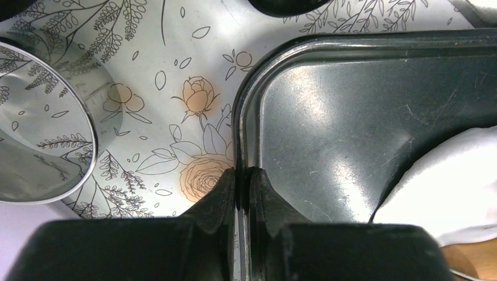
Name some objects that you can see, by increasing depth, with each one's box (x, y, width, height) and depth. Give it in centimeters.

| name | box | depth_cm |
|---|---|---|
| light purple object | [0, 201, 80, 79] | 15.4 |
| white cloth | [373, 126, 124, 120] | 16.7 |

